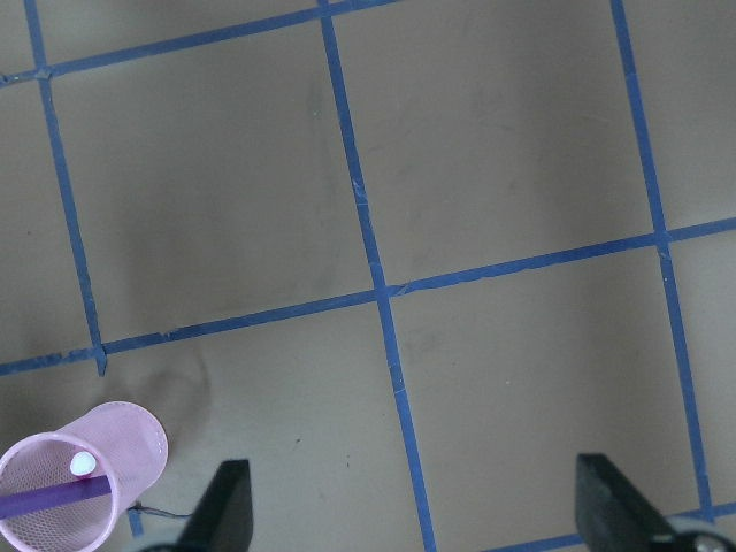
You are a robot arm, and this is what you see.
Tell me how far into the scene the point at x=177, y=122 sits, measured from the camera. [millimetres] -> The point at x=177, y=122 appears at a camera distance of 449 millimetres.
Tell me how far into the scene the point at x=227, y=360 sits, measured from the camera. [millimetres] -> The point at x=227, y=360 appears at a camera distance of 457 millimetres.
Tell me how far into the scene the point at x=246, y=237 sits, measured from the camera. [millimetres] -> The point at x=246, y=237 appears at a camera distance of 453 millimetres.
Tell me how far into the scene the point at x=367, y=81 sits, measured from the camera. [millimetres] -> The point at x=367, y=81 appears at a camera distance of 446 millimetres.
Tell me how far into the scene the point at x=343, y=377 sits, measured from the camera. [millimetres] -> The point at x=343, y=377 appears at a camera distance of 456 millimetres.
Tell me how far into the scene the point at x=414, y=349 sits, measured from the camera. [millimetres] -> The point at x=414, y=349 appears at a camera distance of 454 millimetres.
